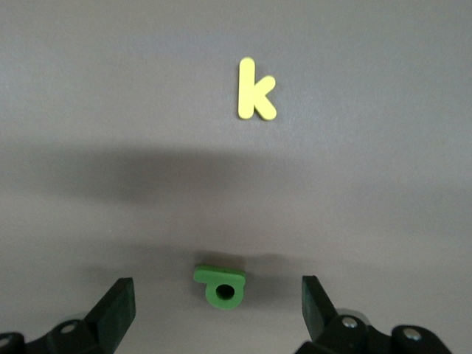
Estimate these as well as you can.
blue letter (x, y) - can't see any blue letter
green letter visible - YES
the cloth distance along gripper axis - not found
